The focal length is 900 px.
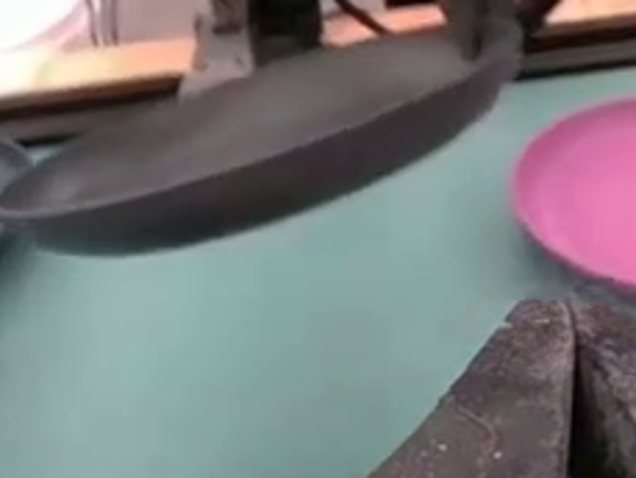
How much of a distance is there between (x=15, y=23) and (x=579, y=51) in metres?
1.12

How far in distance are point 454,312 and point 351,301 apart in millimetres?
56

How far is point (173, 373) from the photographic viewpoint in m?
0.47

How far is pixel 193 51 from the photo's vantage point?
75.7 cm

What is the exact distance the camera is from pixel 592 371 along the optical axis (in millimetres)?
83

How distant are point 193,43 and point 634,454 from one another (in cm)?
73.3

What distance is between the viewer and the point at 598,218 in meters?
0.50

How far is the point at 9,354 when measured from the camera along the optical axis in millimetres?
510

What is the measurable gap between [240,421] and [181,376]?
4.8cm

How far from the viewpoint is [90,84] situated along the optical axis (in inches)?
28.65

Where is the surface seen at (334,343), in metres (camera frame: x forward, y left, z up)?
(0.463, -0.011, -0.052)

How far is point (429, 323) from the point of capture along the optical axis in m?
0.46

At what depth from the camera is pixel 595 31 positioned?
667mm

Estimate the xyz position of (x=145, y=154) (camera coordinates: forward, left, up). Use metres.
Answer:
(0.342, 0.060, 0.031)

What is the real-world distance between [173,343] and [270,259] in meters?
0.07

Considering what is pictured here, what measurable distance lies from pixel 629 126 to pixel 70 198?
1.188 feet

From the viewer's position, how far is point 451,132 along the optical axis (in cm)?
26.6

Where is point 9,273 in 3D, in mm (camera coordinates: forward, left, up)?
(568, 175, -19)
